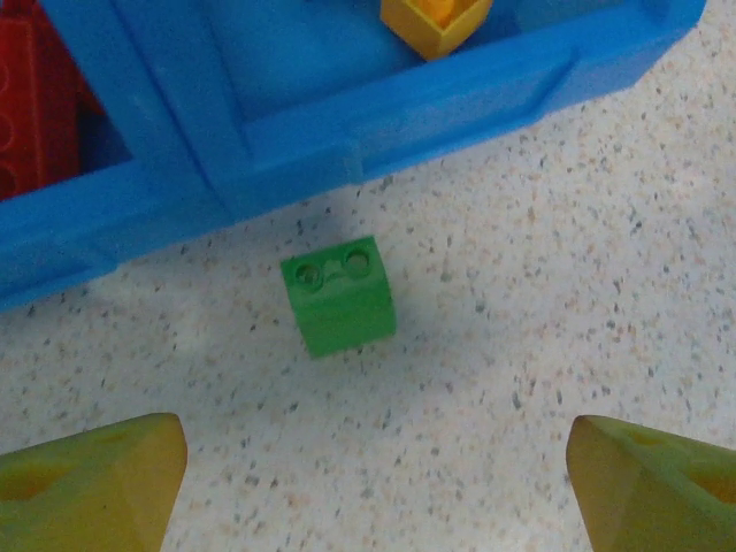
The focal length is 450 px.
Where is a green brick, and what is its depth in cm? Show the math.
Position in the image: (338, 290)
Opposite edges: (294, 311), (388, 284)
Apparent span = √((388 − 294)² + (311 − 284)²) = 98 px
Physical span ≈ 3.0 cm
Depth = focal length × physical span / apparent span = 450 × 3.0 / 98 = 13.8 cm
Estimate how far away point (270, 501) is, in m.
0.15
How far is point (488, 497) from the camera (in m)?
0.16
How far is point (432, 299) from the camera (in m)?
0.17
